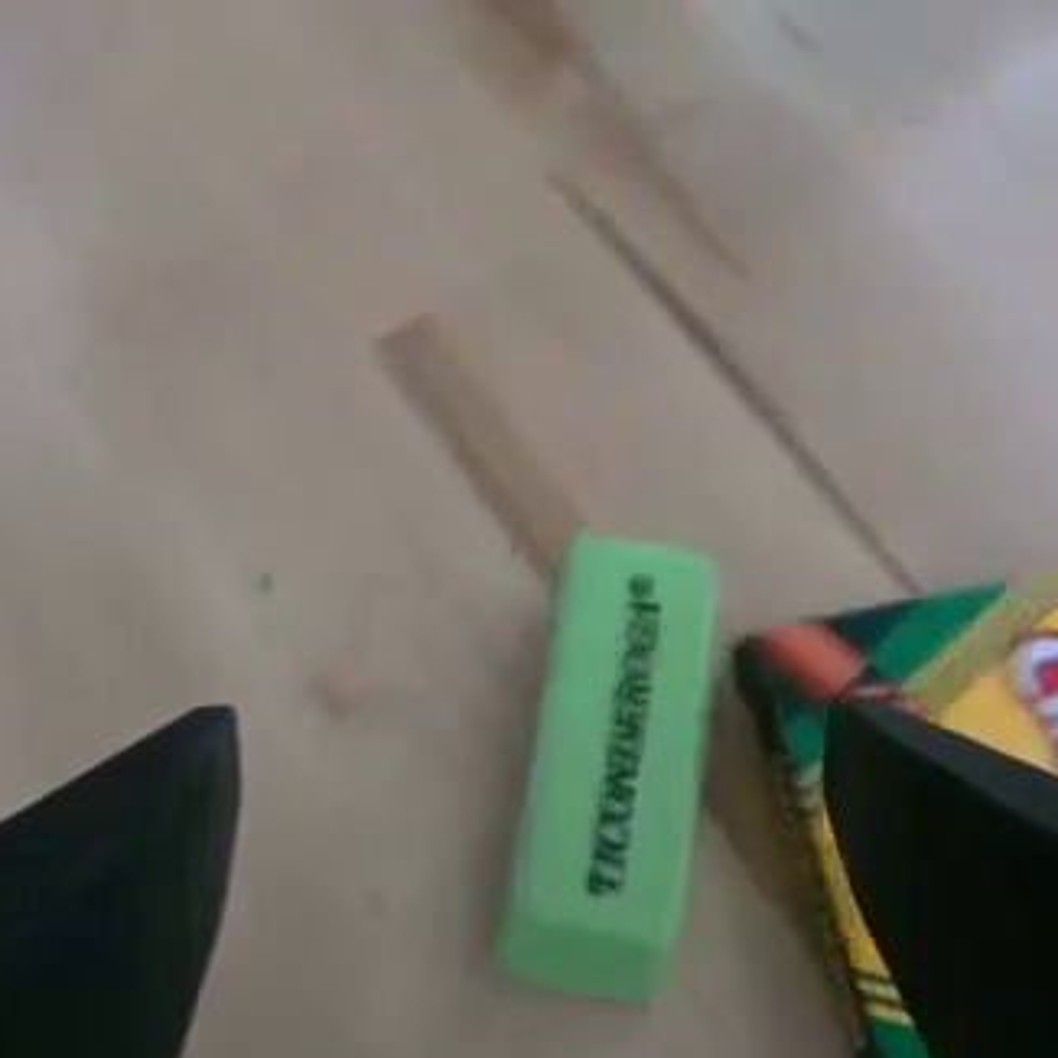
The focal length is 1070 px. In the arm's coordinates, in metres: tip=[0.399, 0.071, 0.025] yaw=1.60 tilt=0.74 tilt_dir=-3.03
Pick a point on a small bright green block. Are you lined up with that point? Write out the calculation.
Small bright green block: at (607, 773)
Going straight down, the gripper lands at: (551, 806)
Offset right in the image ~ 0.007 m
Offset up in the image ~ 0.005 m
Image right, in the arm's axes = (cos(yaw), sin(yaw)) = (cos(1.60), sin(1.60)) = (-0.029, 1.000)
Image up, in the arm's axes = (-sin(yaw), cos(yaw)) = (-1.000, -0.029)
Move = offset right * image right + offset up * image up = 0.007 * (-0.029, 1.000) + 0.005 * (-1.000, -0.029) = (-0.005, 0.007) m
Target = tip + move = (0.399, 0.071) + (-0.005, 0.007) = (0.394, 0.078) m
Distance to move = sqrt((-0.005)**2 + 0.007**2) = 0.009 m
Lined up (within 0.02 m)? 0.009 < 0.02, so yes
